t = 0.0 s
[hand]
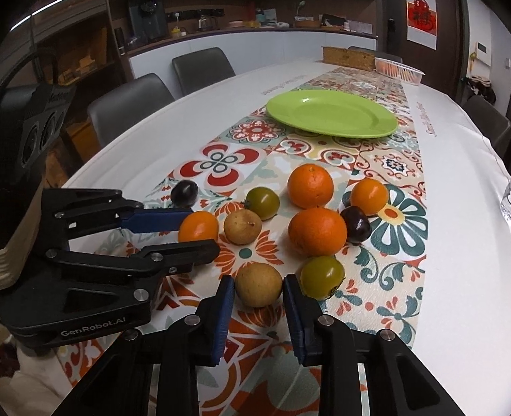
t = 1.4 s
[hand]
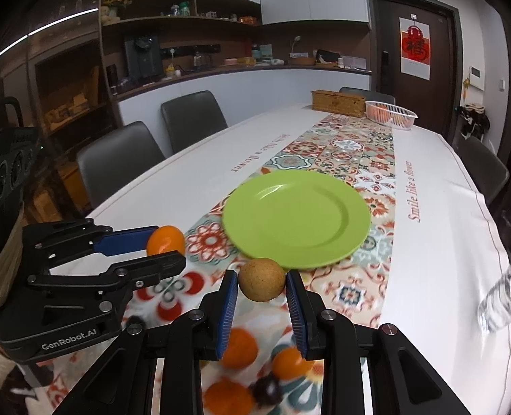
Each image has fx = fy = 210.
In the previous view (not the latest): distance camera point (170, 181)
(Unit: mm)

approx. 235 millimetres

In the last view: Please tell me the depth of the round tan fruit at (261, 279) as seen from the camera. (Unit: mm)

approx. 106 millimetres

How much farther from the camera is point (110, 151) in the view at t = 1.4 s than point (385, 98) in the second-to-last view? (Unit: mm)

291 millimetres

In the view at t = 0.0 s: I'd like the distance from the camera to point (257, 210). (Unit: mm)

approx. 162 millimetres

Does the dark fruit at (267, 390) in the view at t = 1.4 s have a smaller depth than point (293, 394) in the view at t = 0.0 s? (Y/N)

N

